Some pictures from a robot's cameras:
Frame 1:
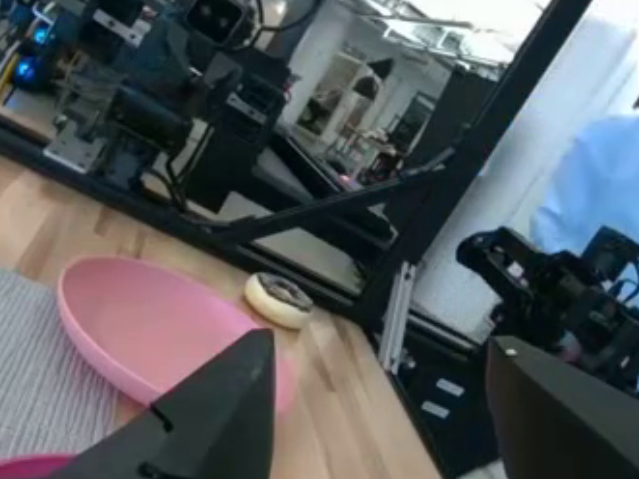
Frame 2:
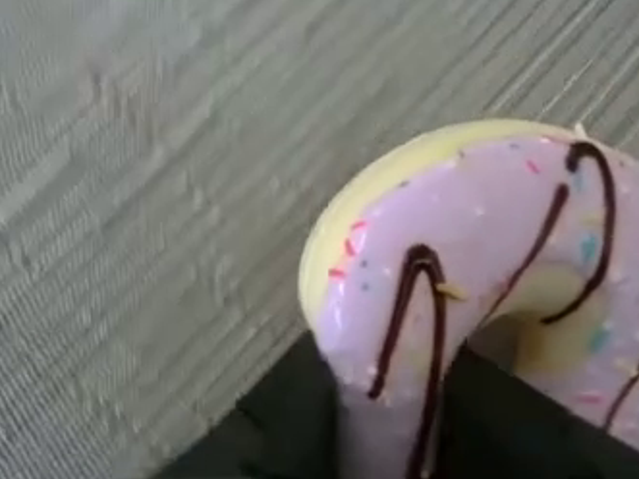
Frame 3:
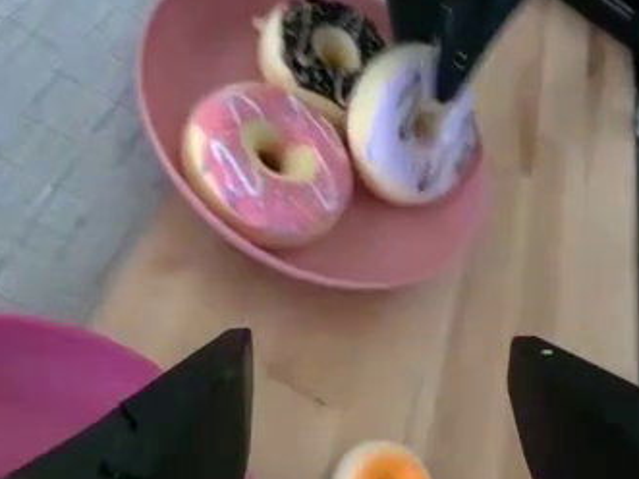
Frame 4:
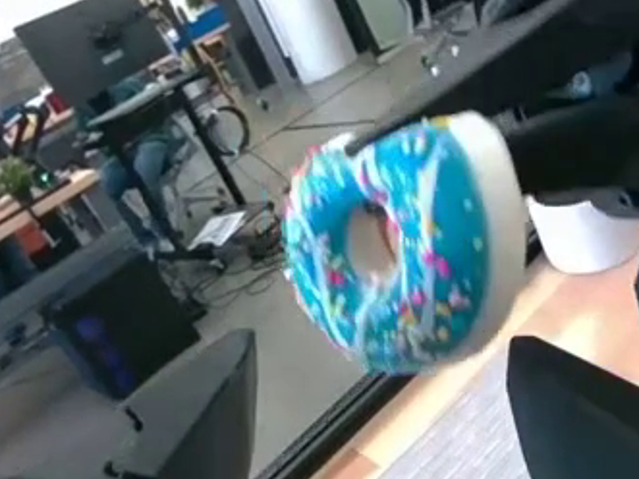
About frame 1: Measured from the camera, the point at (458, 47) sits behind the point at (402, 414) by 353 centimeters.
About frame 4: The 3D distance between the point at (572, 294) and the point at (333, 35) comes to 462 centimeters.
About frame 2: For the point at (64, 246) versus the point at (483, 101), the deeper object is the point at (483, 101).
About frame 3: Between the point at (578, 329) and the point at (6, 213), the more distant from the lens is the point at (578, 329).
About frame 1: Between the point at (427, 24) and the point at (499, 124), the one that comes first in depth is the point at (499, 124).
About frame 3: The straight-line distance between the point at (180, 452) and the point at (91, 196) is 26 centimeters.
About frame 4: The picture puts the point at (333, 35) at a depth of 494 centimeters.
